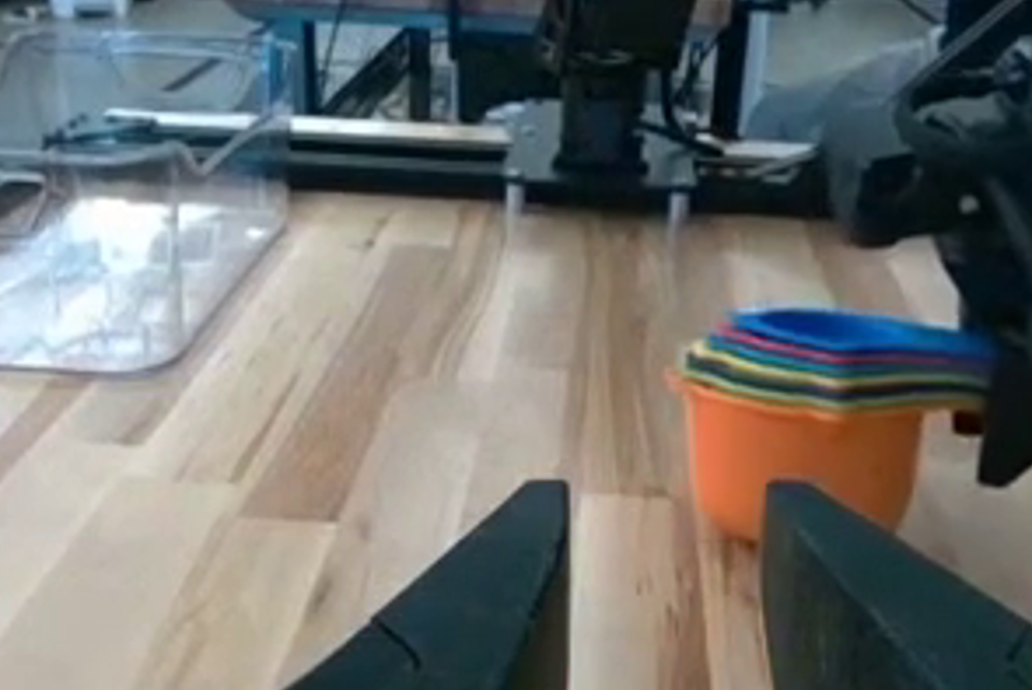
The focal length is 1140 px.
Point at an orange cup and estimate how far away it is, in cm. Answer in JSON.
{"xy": [760, 446], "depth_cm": 38.1}
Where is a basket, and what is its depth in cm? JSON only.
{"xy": [47, 239], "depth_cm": 49.0}
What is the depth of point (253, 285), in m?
0.611
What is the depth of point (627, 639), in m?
0.367
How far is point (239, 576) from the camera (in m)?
0.387
